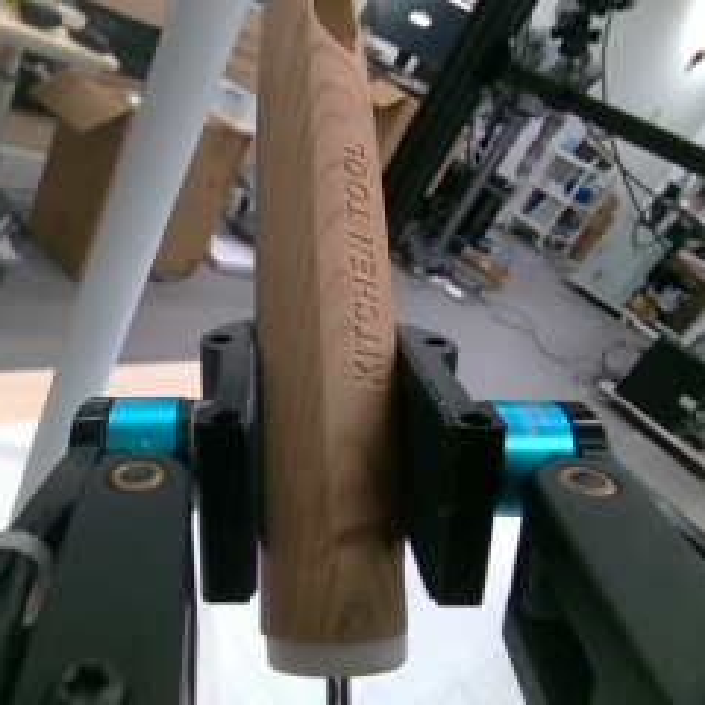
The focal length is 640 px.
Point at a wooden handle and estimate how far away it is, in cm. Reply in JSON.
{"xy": [333, 536], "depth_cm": 8.4}
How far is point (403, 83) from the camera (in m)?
3.434
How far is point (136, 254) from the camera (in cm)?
21.3
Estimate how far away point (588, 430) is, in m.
0.082
